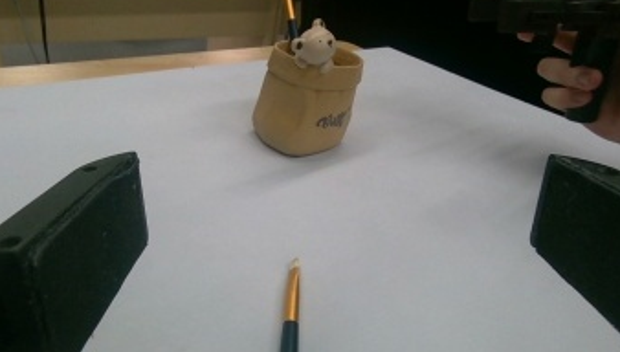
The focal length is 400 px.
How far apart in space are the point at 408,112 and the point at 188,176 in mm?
282

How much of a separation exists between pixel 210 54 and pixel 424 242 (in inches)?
16.56

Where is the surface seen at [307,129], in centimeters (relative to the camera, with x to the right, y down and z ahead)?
(-0.2, -3.7, 31.1)

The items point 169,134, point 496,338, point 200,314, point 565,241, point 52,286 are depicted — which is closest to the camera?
point 52,286

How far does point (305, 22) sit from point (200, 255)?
1.573 meters

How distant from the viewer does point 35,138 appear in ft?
0.909

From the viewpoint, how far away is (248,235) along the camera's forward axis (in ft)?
0.785

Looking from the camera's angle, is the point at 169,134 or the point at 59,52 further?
the point at 59,52

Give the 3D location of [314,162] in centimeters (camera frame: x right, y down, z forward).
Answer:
(0.3, -1.1, 32.7)

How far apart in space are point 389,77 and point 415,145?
0.654 feet

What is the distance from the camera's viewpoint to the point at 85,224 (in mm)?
68

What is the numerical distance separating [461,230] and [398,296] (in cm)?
9.2

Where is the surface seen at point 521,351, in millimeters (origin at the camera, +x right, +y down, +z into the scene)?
(109, 90, 210)

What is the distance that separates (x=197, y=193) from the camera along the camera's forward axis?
0.263m

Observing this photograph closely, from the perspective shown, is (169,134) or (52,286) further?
(169,134)

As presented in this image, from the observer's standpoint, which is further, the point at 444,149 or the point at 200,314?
the point at 444,149

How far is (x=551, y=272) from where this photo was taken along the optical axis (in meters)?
0.269

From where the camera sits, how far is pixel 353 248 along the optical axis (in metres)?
0.248

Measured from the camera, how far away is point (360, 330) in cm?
19.9

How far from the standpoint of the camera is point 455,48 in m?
1.173

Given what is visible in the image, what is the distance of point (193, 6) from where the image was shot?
5.389 feet

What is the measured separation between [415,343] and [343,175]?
148 millimetres

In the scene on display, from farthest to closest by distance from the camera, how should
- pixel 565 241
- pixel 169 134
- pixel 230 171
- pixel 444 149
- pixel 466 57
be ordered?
pixel 466 57 → pixel 444 149 → pixel 169 134 → pixel 230 171 → pixel 565 241
